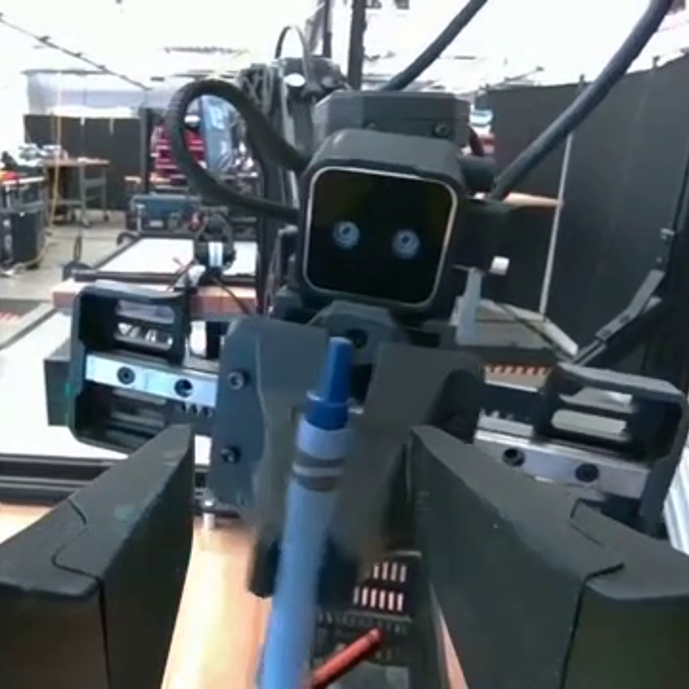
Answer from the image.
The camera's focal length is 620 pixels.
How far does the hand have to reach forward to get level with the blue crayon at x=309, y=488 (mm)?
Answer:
10 millimetres
